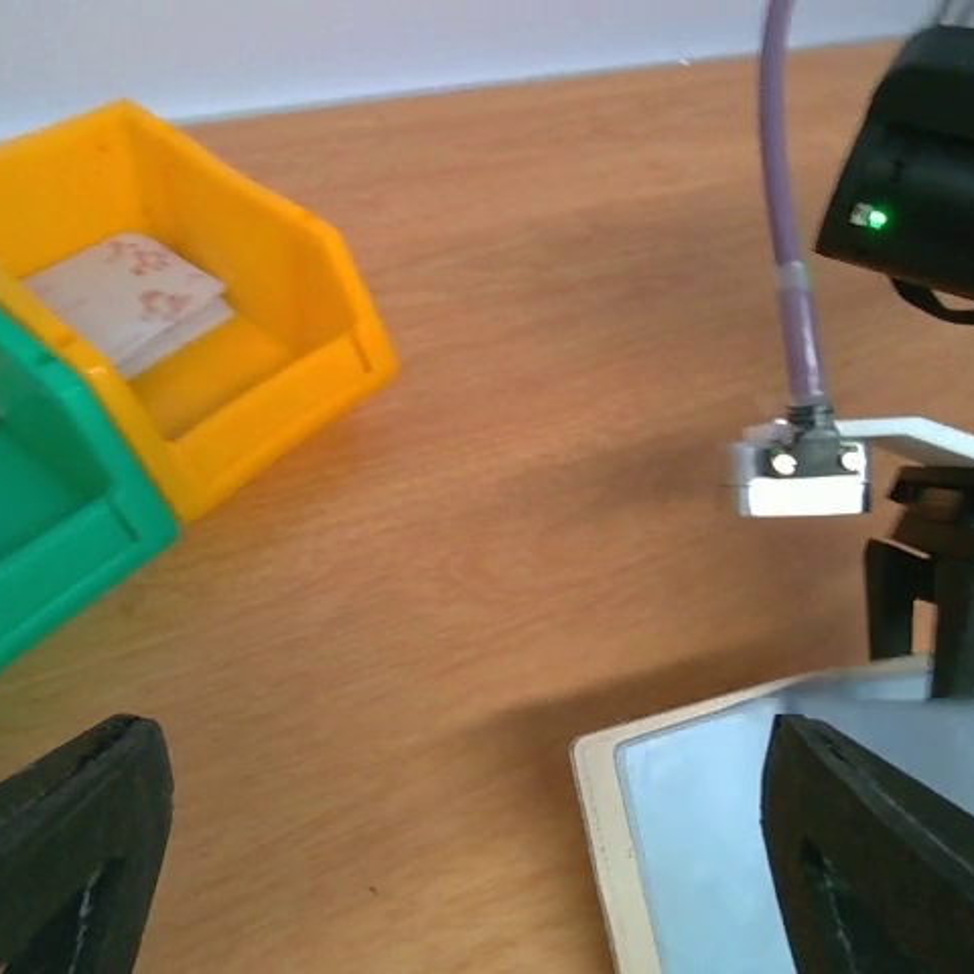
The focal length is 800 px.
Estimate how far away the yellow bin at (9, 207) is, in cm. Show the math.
Physical size ≈ 18.1 cm
Edge pixels: (30, 134), (312, 432)
Size in pixels = √((312 - 30)² + (432 - 134)²) = 410 px
Depth = focal length · physical size / size in pixels = 800 · 18.1 / 410 = 35.3 cm
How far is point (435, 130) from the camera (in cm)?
52.6
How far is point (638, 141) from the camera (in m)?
0.548
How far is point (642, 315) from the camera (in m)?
0.438
